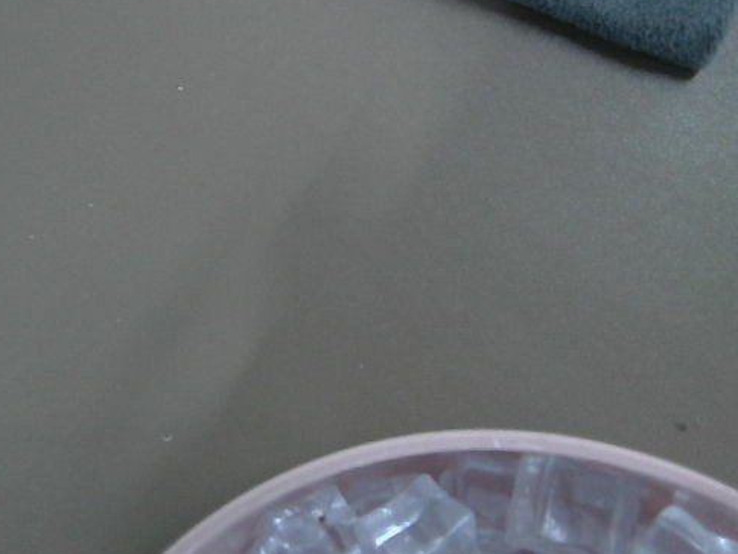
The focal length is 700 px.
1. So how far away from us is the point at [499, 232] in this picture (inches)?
Looks like 9.4in.
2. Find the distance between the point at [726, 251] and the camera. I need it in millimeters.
Depth: 233mm.
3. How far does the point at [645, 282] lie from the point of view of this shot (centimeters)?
I'd estimate 23.5cm.
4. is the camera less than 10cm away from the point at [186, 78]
No
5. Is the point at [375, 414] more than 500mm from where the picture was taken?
No
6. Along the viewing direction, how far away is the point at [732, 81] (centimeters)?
That's 23.5cm.
